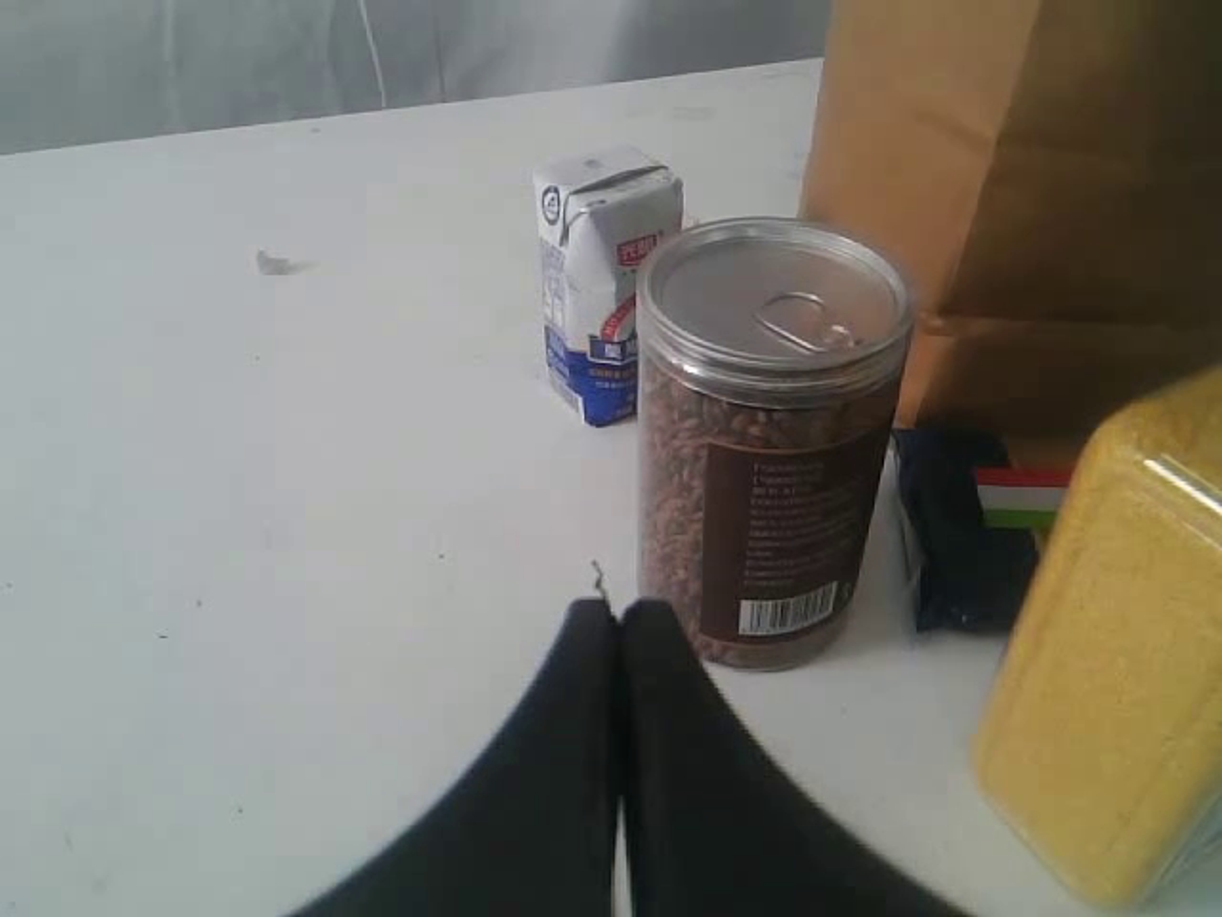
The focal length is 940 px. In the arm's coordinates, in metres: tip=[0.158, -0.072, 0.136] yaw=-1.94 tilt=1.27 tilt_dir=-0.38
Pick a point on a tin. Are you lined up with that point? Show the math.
Tin: at (770, 440)
Spot straight below the gripper: below the picture
Offset right in the picture ≈ 0.040 m
Offset up in the picture ≈ 0.110 m
Picture right, in the arm's axes = (cos(yaw), sin(yaw)) = (cos(-1.94), sin(-1.94)) = (-0.361, -0.933)
Picture up, in the arm's axes = (-sin(yaw), cos(yaw)) = (0.933, -0.361)
Move = offset right × picture right + offset up × picture up = 0.040 × (-0.361, -0.933) + 0.110 × (0.933, -0.361) = (0.088, -0.077) m
Goal = tip + move = (0.158, -0.072) + (0.088, -0.077) = (0.246, -0.149) m
Length of the move = √(0.088² + (-0.077)²) = 0.117 m
Lined up (within 0.02 m)? 0.117 ≥ 0.02, so no
